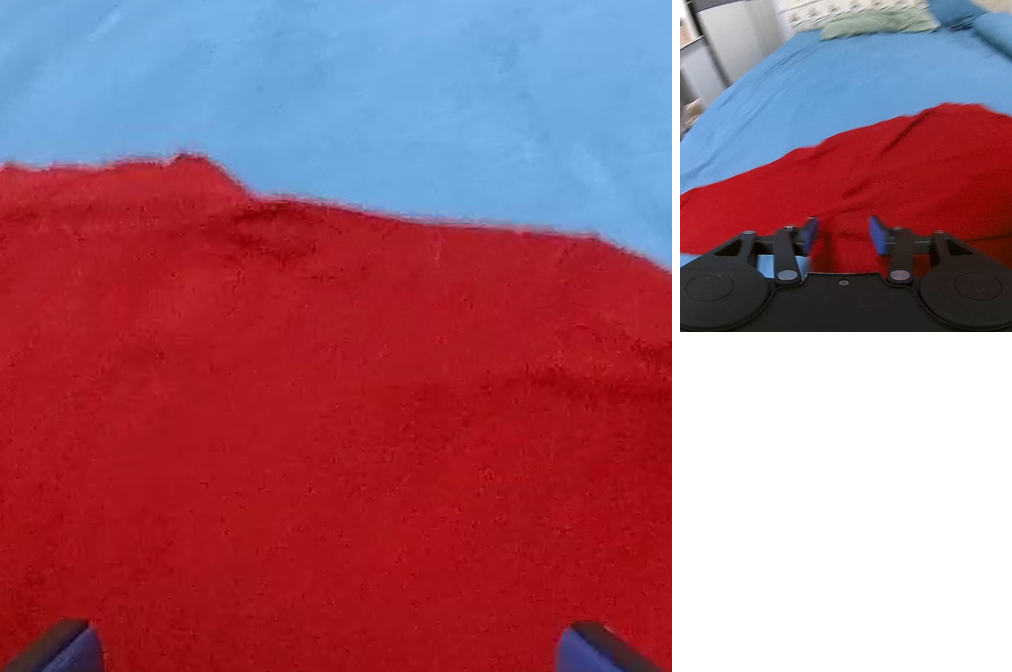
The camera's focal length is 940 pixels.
- Depth-wise, the point at (x=369, y=647) or the point at (x=95, y=208): which comes first?
- The point at (x=369, y=647) is in front.
- What distance is there between the sweater at (x=182, y=445) and the point at (x=95, y=208) (inches)?
- About 4.3 in, straight-line.
- Determine the distance from the point at (x=502, y=158) to the point at (x=201, y=555). (Unit: inches)
- Looks like 7.8 in.
- Can you tell how far the point at (x=451, y=578) is from the camera (inches)?
- That's 7.4 in.
- Please determine how far apart the point at (x=369, y=647) and the point at (x=36, y=451) are. (Unit: inches)
- They're about 4.0 in apart.
- Please tell me the depth of the point at (x=381, y=599) as seen from the camera. (Unit: inches)
- The camera is 7.3 in from the point at (x=381, y=599).
- Give me the range from the camera to the point at (x=502, y=158). (Unit: inches)
- I'd estimate 13.3 in.
